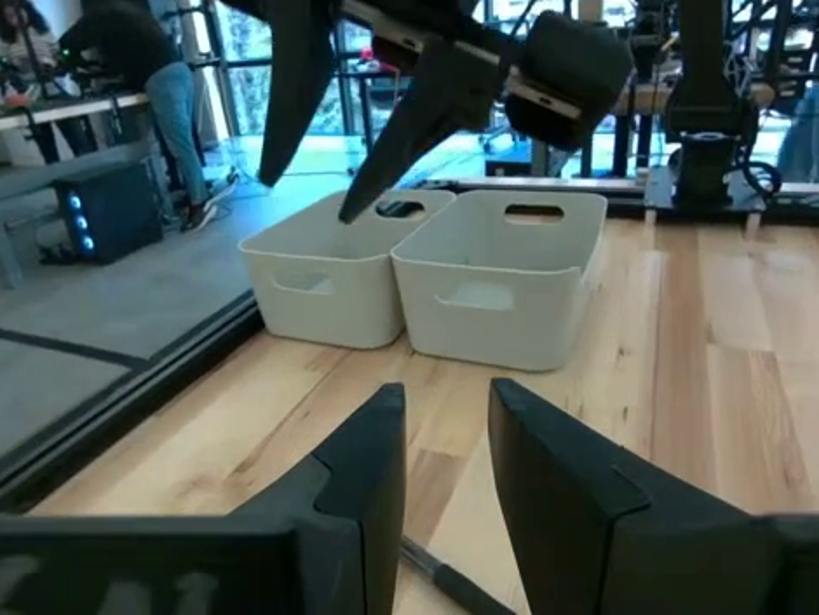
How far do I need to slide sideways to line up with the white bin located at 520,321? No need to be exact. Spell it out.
Right by eight centimetres.
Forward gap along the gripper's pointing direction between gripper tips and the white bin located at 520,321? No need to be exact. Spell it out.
Twenty-seven centimetres.
